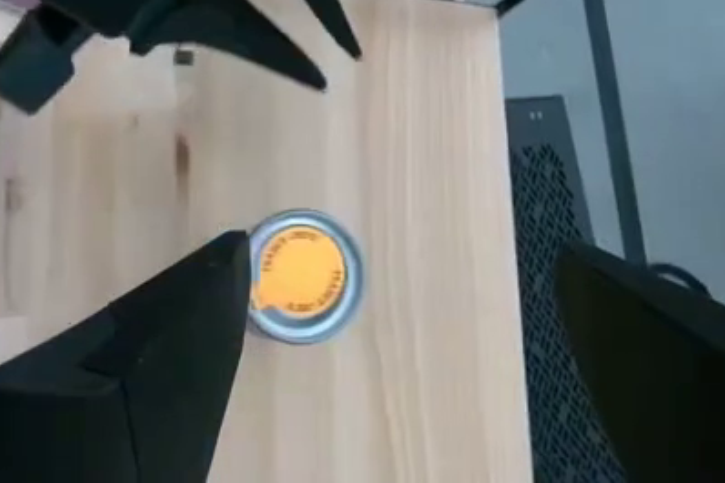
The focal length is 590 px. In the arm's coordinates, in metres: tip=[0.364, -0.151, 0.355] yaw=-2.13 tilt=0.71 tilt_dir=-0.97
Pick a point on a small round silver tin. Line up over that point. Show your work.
Small round silver tin: at (294, 328)
Spot straight below the gripper: (279, 295)
Error right in the picture ≈ 0.006 m
Error up in the picture ≈ -0.012 m
Picture right, in the arm's axes = (cos(yaw), sin(yaw)) = (cos(-2.13), sin(-2.13)) = (-0.531, -0.848)
Picture up, in the arm's axes = (-sin(yaw), cos(yaw)) = (0.848, -0.531)
Move = error right × picture right + error up × picture up = 0.006 × (-0.531, -0.848) + (-0.012) × (0.848, -0.531) = (-0.013, 0.001) m
Goal = tip + move = (0.364, -0.151) + (-0.013, 0.001) = (0.351, -0.150) m
Distance to move = √((-0.013)² + 0.001²) = 0.013 m
Already lined up (within 0.02 m)? 0.013 < 0.02, so yes
